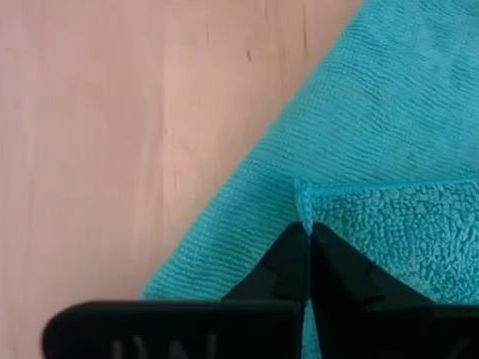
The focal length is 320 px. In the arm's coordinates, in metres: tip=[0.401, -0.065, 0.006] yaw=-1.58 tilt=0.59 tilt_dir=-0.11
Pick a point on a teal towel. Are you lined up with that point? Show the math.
Teal towel: pixel (446, 98)
Going straight down, the gripper lands at: (307, 239)
Offset right in the picture ≈ 0.054 m
Offset up in the picture ≈ 0.052 m
Picture right, in the arm's axes = (cos(yaw), sin(yaw)) = (cos(-1.58), sin(-1.58)) = (-0.009, -1.000)
Picture up, in the arm's axes = (-sin(yaw), cos(yaw)) = (1.000, -0.009)
Move = offset right × picture right + offset up × picture up = 0.054 × (-0.009, -1.000) + 0.052 × (1.000, -0.009) = (0.052, -0.054) m
New position = tip + move = (0.401, -0.065) + (0.052, -0.054) = (0.453, -0.119) m
Length of the move = √(0.052² + (-0.054)²) = 0.075 m
Lined up (within 0.02 m)? 0.075 ≥ 0.02, so no
